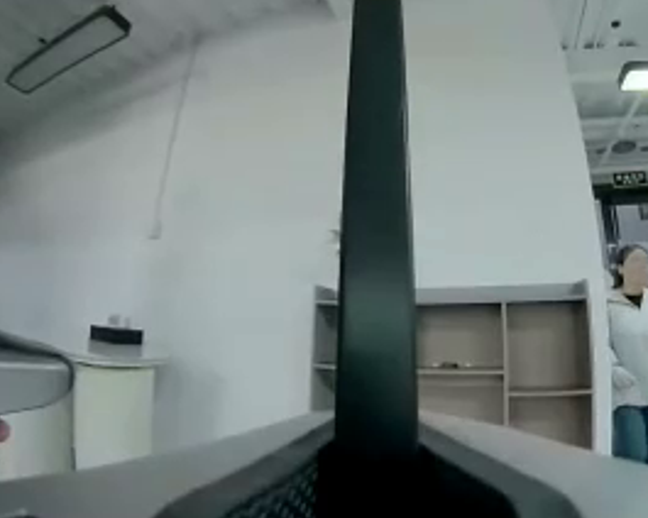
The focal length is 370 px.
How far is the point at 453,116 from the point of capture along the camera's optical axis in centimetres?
156.7

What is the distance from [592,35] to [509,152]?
1.65m

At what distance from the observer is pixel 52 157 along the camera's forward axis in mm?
3015

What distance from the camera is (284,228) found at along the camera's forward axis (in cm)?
183.1

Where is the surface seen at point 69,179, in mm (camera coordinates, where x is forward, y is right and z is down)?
(2794, -2149, -617)

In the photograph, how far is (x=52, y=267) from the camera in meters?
2.68

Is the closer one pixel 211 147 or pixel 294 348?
pixel 294 348

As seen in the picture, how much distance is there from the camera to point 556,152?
53.36 inches

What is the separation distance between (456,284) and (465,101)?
0.86 meters

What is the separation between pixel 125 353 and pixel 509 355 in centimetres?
205.9

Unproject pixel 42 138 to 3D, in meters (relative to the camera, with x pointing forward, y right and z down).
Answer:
(3.192, -2.862, -1.135)

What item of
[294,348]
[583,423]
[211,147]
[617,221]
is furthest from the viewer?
[617,221]

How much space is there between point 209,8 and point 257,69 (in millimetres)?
632

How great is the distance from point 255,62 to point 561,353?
2293 mm

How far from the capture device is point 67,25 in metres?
2.18

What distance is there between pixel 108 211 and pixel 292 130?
1509 mm

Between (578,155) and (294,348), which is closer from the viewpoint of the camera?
(578,155)

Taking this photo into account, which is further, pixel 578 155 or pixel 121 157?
pixel 121 157

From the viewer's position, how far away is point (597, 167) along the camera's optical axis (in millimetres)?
3112

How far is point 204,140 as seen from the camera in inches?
85.90

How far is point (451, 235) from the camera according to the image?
59.00 inches

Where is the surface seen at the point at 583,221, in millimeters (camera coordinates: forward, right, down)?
(1280, 1050, -137)

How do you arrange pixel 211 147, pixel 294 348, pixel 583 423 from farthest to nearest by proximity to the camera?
pixel 211 147
pixel 294 348
pixel 583 423
